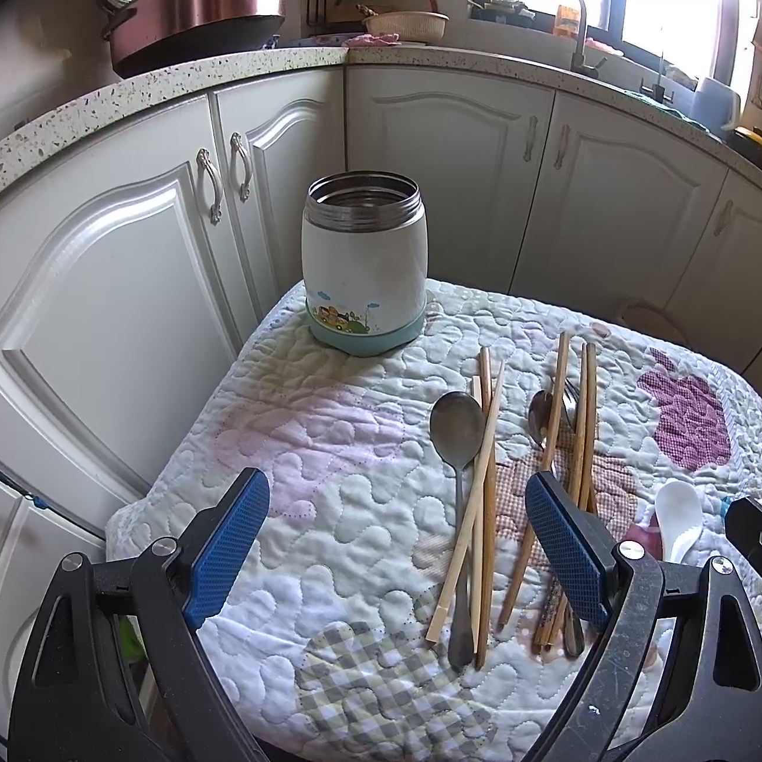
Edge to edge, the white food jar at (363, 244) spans 9.4 centimeters.
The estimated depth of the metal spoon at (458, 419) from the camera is 24.9 centimeters.
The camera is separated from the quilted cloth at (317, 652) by 15.9 centimeters.
